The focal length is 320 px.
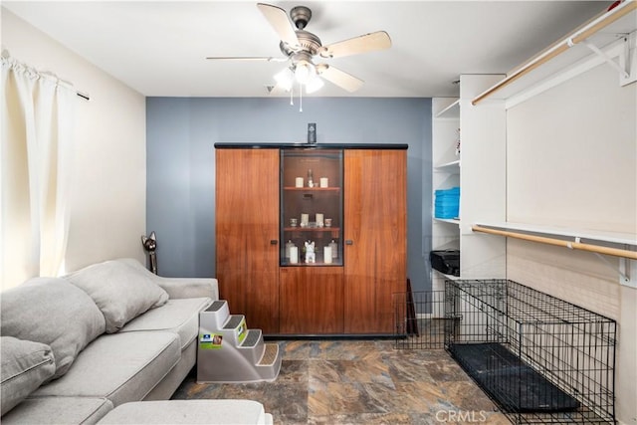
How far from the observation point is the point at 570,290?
2109 millimetres

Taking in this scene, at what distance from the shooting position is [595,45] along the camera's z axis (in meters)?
1.79

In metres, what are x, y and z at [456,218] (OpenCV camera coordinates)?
(1.38, 0.06, 3.20)

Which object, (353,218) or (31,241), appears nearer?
(31,241)

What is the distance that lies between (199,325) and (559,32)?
3.29 metres

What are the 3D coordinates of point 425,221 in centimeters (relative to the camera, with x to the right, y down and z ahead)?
(121, 10, 359)

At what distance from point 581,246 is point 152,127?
12.7ft

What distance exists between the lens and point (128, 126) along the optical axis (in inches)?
126

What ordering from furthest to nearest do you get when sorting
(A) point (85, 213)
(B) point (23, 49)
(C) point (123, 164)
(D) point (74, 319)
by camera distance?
(C) point (123, 164)
(A) point (85, 213)
(B) point (23, 49)
(D) point (74, 319)

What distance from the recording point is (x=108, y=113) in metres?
2.90

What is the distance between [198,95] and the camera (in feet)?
11.3

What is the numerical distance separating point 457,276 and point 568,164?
132 centimetres

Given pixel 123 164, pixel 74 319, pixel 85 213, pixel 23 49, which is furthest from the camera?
pixel 123 164

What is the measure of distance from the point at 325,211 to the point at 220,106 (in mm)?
1681

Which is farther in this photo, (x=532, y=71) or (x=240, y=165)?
(x=240, y=165)

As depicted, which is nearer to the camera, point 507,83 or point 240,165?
point 507,83

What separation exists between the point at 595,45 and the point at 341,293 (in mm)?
2499

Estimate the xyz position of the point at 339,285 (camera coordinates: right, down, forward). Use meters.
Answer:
(0.20, 0.69, 3.04)

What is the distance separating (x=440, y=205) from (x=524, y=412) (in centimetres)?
192

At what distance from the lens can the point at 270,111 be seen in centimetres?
353

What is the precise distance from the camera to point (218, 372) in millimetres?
2350

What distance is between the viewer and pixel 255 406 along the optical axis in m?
1.26

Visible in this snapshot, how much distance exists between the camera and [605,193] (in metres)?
1.86
